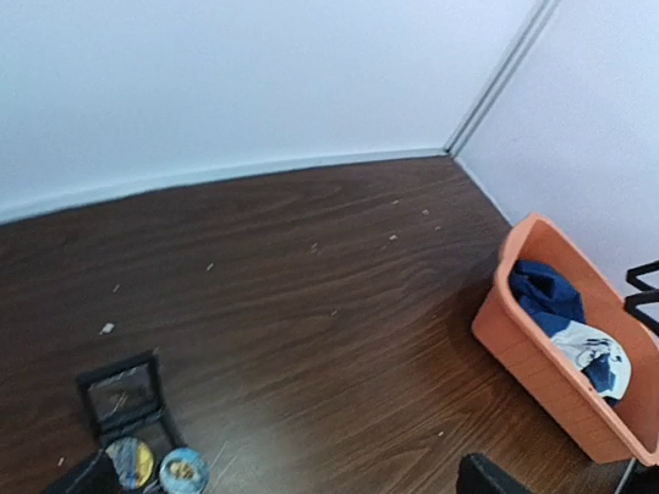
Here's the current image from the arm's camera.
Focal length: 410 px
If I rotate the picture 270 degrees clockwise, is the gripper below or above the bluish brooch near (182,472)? Above
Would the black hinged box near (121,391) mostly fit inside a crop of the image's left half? Yes
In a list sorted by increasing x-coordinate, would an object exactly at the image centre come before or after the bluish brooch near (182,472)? After
